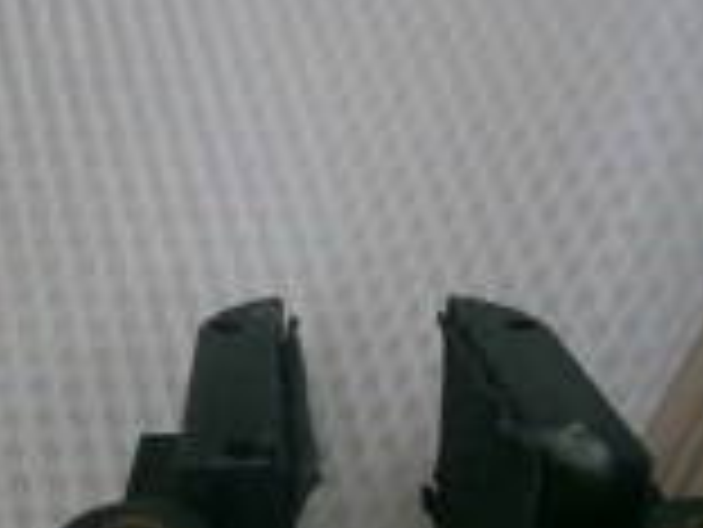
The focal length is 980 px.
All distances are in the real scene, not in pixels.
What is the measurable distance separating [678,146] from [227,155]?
2.69 inches

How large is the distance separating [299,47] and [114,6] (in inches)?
1.16

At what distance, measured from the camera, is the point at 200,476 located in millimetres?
71

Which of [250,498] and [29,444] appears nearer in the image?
[250,498]

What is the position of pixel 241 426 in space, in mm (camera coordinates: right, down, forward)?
(-9, 13, 76)

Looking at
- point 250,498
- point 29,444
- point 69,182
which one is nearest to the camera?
point 250,498

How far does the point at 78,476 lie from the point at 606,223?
83mm

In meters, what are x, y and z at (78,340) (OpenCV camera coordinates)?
(-0.036, 0.010, 0.127)

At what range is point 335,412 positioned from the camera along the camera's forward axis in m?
0.116

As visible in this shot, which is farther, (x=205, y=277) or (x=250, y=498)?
(x=205, y=277)

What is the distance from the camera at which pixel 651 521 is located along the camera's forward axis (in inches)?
2.70

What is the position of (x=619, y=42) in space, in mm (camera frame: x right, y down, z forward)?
(42, -35, 160)

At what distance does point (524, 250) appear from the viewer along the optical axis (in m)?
0.139

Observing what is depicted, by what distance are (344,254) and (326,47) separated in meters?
0.040

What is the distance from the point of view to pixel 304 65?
0.156 metres

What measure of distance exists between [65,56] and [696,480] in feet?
0.351

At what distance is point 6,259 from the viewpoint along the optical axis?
136mm

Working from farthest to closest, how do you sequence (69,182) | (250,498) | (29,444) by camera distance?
(69,182) → (29,444) → (250,498)

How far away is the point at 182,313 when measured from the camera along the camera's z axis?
128 mm

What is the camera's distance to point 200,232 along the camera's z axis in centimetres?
13.8

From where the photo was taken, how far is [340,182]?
0.148 m

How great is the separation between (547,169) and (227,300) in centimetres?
5.4

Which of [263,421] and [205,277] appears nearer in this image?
[263,421]
